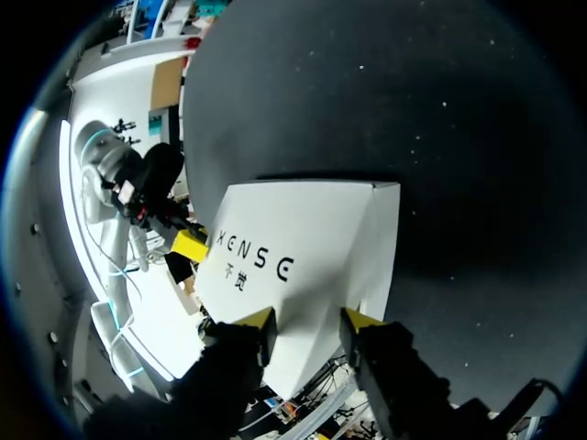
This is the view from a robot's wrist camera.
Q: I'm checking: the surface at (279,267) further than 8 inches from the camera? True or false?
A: False.
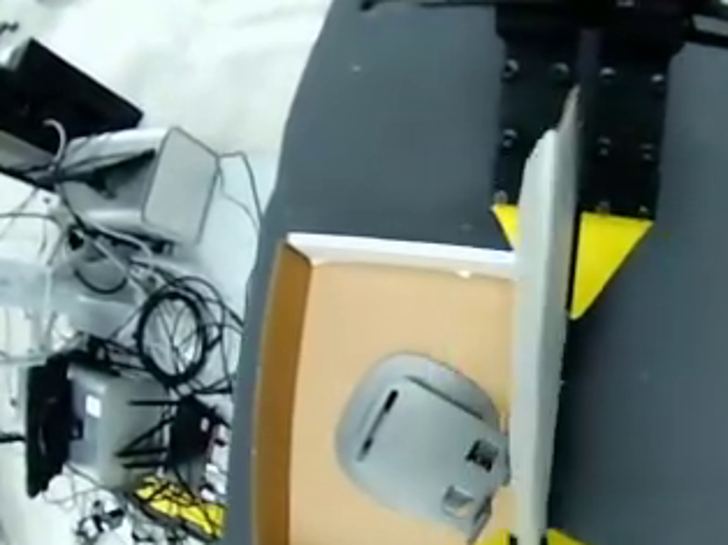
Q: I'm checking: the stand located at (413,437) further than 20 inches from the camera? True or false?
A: False.
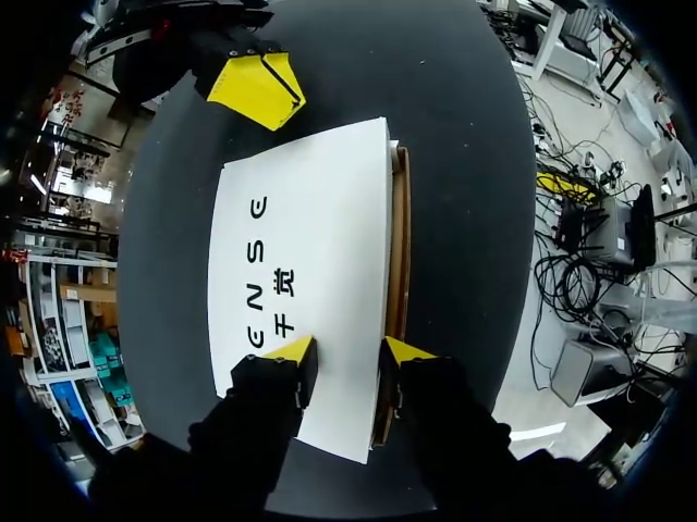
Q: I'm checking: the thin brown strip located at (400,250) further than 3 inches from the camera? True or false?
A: True.
